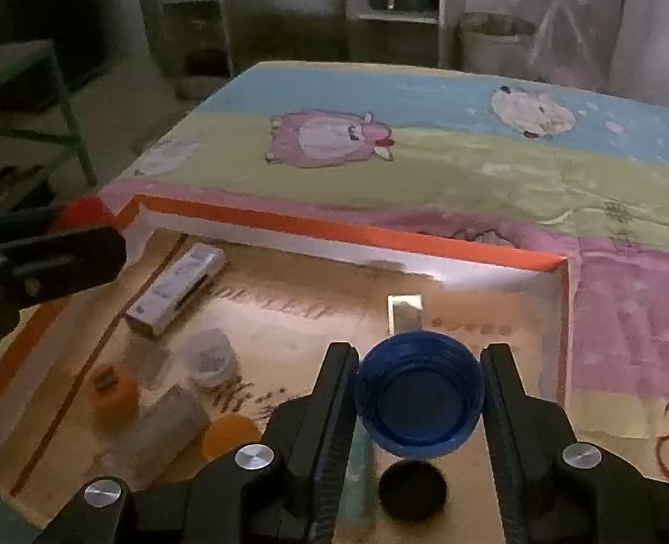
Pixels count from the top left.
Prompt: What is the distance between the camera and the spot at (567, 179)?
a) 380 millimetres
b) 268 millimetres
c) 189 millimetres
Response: a)

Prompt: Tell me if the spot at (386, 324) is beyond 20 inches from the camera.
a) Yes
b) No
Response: b)

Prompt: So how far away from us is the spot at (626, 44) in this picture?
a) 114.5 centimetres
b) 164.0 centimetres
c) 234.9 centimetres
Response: a)

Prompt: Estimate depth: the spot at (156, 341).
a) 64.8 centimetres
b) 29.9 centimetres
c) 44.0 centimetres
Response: b)

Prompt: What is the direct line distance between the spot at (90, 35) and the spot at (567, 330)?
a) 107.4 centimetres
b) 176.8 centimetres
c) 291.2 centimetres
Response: c)

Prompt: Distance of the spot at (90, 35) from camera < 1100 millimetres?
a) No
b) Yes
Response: a)

